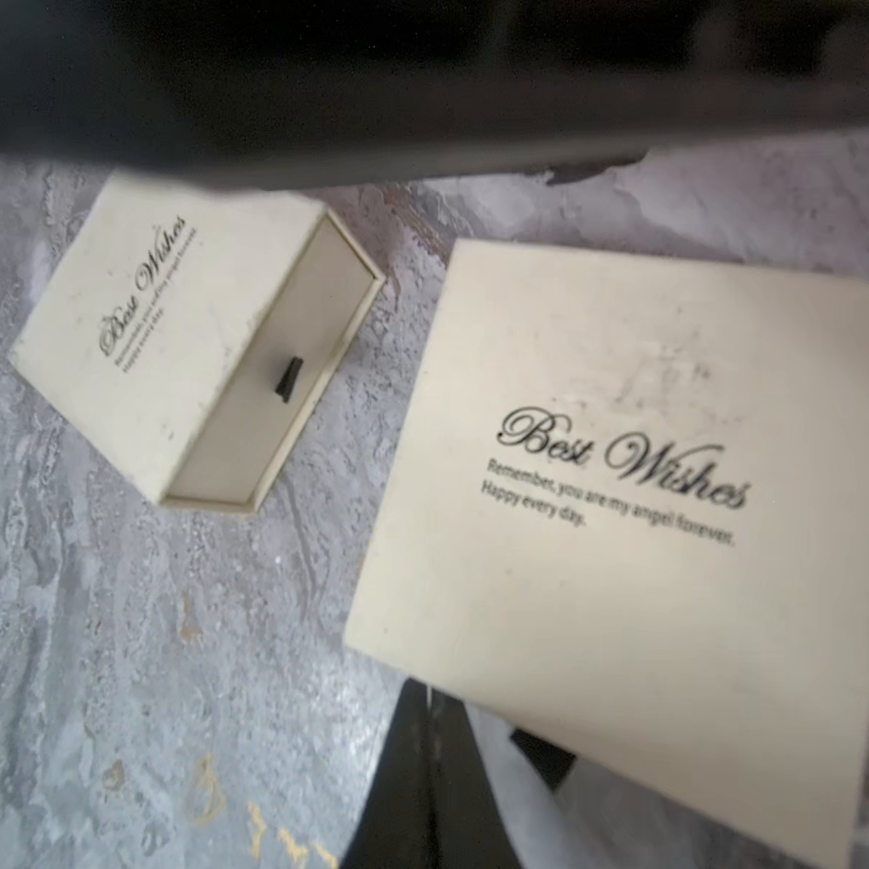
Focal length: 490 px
To grasp the cream drawer-style jewelry box seen at (207, 300), the jaws have to slide left.
The gripper's remaining advance to be level with the cream drawer-style jewelry box seen at (207, 300) is 6.0 centimeters.
In the wrist camera image, the vertical offset of the cream drawer-style jewelry box seen at (207, 300) from the gripper's pointing line is 6.0 centimeters up.
